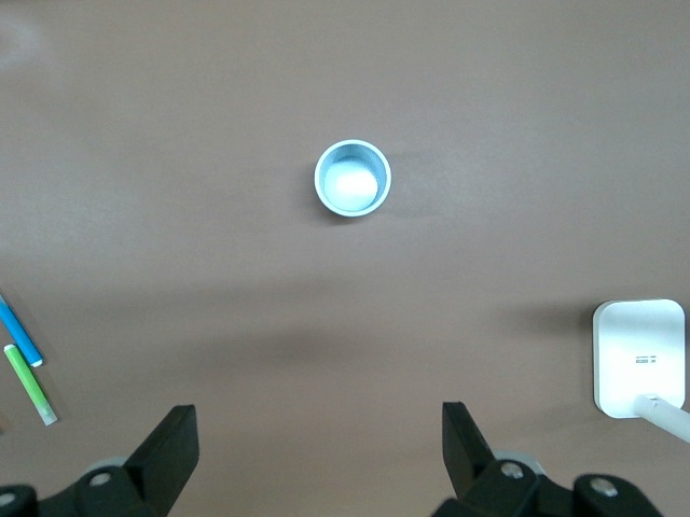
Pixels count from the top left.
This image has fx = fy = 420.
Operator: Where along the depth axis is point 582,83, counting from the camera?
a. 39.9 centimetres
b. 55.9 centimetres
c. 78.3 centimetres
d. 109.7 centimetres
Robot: b.
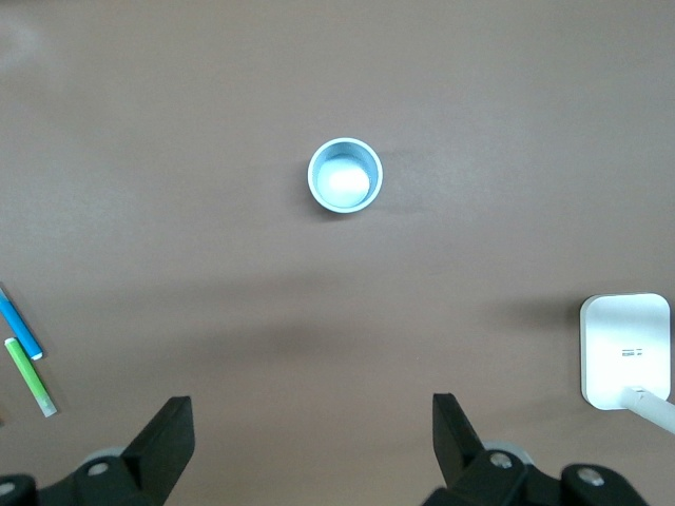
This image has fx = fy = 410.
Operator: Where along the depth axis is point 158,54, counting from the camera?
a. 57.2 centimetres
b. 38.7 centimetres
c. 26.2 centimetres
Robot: a.
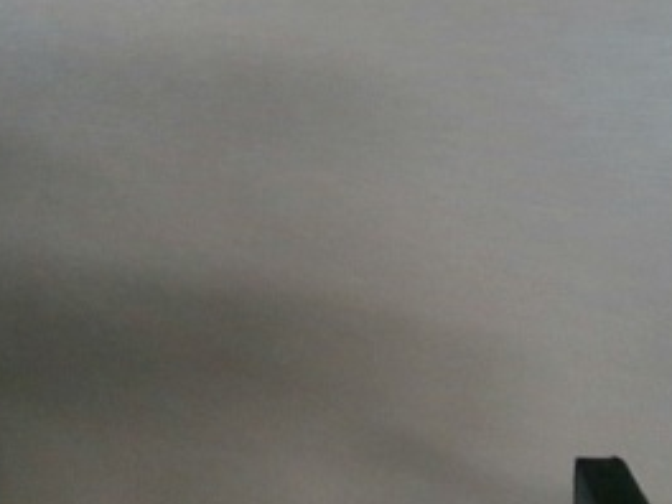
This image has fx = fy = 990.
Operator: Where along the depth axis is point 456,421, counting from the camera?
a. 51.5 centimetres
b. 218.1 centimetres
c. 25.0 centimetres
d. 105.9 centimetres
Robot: c.
